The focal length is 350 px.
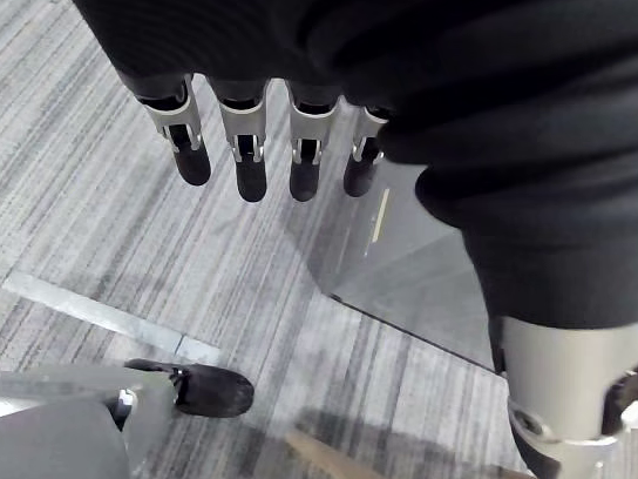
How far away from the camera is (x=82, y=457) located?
0.611 feet

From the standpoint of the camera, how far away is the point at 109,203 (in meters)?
0.561

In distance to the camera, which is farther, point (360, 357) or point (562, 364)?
point (360, 357)

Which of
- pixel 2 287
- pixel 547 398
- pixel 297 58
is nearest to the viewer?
pixel 297 58

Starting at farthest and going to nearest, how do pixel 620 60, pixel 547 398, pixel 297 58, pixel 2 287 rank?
pixel 2 287, pixel 547 398, pixel 297 58, pixel 620 60

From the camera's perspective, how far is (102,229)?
0.545m

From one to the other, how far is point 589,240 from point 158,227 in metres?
0.585

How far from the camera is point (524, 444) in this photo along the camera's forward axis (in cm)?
12.2

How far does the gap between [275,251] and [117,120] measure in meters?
0.345

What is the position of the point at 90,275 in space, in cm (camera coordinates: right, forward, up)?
(-33.0, 51.8, -5.2)

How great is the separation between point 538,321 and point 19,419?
0.238 metres

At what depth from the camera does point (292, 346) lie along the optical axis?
56.1 centimetres

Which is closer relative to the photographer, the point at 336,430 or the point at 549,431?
the point at 549,431

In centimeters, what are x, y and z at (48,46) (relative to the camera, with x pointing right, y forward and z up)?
(-46.3, 61.8, 33.0)

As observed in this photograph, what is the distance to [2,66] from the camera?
58.7 centimetres

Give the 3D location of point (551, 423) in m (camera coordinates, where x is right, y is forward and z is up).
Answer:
(0.069, 0.104, -0.055)

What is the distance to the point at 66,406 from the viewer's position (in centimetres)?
21.2

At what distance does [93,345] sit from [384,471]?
464 mm

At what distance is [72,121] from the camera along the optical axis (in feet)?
1.932

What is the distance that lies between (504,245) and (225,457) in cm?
54.0

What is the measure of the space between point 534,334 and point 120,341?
542 millimetres

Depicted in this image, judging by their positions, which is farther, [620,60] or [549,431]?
[549,431]

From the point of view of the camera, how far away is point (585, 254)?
67 millimetres
